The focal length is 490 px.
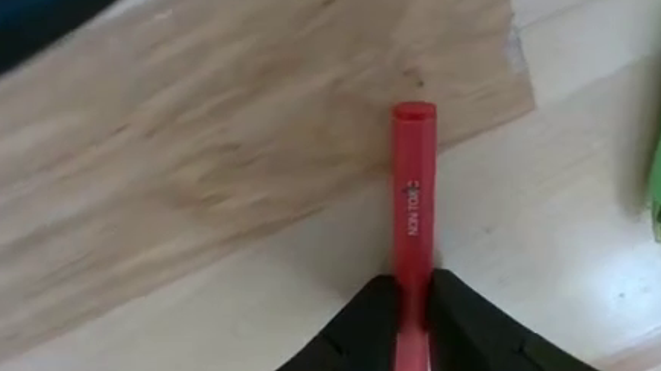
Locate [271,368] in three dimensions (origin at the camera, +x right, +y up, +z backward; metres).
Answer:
(-0.012, -0.040, -0.106)

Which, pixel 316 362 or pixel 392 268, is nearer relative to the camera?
pixel 316 362

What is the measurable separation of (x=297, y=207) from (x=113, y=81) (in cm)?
3.8

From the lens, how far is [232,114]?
0.291 feet

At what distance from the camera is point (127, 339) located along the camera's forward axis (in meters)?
0.103

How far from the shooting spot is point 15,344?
10.2 centimetres

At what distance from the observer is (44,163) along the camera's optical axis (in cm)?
9.1

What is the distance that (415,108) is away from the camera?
0.288 ft

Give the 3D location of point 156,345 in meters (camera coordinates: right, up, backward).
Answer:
(-0.036, -0.033, -0.103)

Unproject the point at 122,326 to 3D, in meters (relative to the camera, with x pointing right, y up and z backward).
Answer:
(-0.042, -0.029, -0.102)

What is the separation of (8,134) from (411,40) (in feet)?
0.234

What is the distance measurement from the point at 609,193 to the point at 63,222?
107 millimetres

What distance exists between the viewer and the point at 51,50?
85 mm

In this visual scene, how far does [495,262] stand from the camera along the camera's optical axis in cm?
10.1

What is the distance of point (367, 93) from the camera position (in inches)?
3.49

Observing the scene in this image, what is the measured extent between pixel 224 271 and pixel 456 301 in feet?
0.149

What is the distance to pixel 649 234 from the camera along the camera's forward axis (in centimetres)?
10.0

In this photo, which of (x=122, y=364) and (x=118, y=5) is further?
(x=122, y=364)

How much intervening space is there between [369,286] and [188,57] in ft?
0.171
